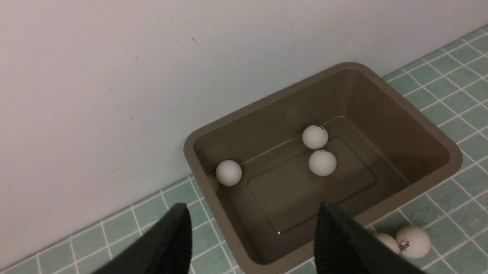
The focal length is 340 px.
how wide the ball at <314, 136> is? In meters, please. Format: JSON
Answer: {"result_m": 0.04}
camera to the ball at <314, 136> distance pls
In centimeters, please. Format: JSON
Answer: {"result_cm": 53}
